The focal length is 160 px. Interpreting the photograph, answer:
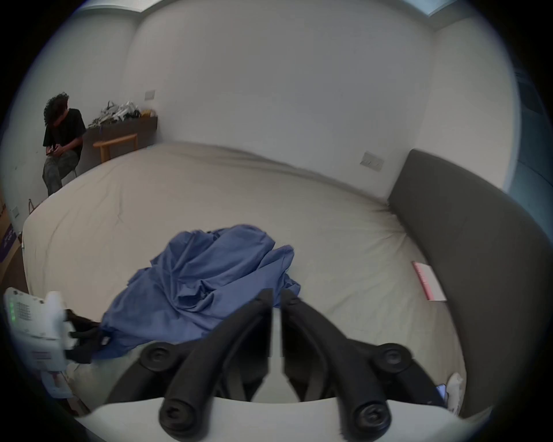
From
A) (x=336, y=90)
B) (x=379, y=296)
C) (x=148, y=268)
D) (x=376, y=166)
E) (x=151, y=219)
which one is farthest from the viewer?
(x=376, y=166)

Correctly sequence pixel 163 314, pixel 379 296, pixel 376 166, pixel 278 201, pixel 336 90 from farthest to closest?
pixel 376 166 → pixel 336 90 → pixel 278 201 → pixel 379 296 → pixel 163 314

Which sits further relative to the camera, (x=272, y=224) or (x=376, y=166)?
(x=376, y=166)

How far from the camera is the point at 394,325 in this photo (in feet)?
0.997

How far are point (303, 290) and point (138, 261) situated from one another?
16.14 inches

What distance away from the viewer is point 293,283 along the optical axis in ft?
1.178

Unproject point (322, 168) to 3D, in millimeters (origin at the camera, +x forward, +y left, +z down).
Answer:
(1172, -351, -401)

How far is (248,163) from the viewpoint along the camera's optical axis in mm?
1016

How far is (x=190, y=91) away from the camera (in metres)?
0.986

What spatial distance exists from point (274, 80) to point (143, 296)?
1350 millimetres

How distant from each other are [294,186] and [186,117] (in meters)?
1.197

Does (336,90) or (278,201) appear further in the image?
(336,90)

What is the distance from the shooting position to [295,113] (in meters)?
0.996

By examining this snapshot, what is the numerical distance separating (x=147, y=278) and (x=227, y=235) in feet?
0.647

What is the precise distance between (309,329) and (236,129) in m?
1.360

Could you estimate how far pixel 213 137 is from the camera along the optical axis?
1.198 meters

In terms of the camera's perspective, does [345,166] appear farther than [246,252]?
Yes

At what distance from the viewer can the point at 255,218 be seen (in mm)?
552

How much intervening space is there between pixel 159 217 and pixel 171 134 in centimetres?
132.9

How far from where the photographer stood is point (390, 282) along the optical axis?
433mm

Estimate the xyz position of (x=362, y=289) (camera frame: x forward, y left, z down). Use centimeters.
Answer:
(39.3, -24.0, 19.1)

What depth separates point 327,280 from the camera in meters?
0.401

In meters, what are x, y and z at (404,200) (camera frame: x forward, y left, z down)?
(0.886, -0.873, -0.143)
